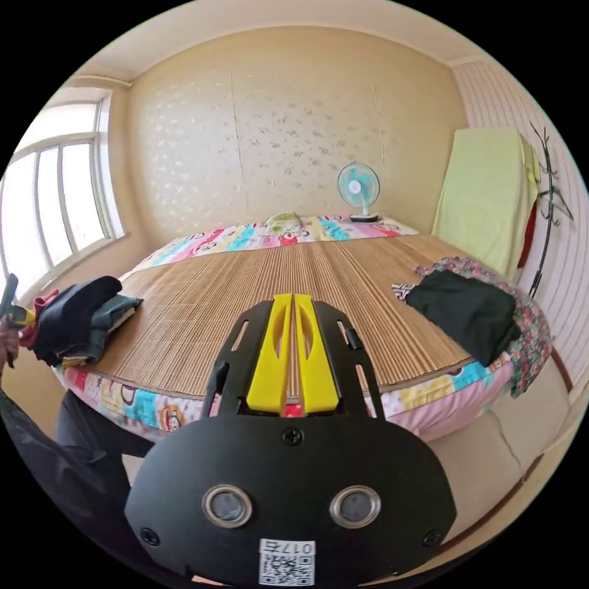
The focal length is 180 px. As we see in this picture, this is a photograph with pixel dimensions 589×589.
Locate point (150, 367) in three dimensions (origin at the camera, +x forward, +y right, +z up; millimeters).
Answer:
(381, -413, -205)

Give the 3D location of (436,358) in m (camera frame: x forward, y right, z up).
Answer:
(0.326, 0.337, -0.147)

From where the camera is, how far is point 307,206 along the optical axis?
1.733m

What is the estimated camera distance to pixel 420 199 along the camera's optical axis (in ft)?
5.297

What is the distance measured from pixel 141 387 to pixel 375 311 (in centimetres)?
69.4

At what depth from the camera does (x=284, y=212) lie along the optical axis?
5.796 ft

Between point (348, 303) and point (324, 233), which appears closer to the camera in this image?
point (348, 303)

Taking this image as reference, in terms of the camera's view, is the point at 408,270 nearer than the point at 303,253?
Yes

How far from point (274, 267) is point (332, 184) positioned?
1356 mm

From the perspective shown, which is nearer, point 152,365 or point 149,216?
point 152,365

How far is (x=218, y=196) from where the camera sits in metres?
1.645

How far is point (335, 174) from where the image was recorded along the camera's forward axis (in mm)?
1564

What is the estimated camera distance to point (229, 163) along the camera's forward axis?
1.470m

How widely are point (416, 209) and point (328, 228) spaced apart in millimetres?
1254

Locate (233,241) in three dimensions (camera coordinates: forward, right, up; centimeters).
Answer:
(134.0, -48.8, 42.6)

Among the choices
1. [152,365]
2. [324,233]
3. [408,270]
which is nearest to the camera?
[152,365]

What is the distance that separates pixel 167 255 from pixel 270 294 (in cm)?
129.3

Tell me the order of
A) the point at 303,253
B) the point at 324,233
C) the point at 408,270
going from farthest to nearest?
1. the point at 324,233
2. the point at 303,253
3. the point at 408,270

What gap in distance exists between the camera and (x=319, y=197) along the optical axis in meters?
1.688

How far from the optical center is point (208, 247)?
1.289 metres

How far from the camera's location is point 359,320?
0.475 metres

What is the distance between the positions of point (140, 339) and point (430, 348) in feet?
2.923

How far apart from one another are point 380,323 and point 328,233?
0.978 meters
